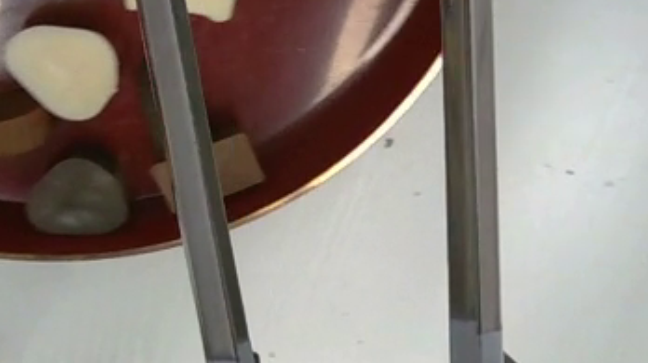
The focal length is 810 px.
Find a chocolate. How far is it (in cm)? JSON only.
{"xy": [77, 203], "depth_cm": 28.3}
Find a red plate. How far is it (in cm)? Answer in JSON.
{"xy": [317, 62], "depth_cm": 29.4}
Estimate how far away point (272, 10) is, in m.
0.280
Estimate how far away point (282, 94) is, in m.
0.297
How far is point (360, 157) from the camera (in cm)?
32.1
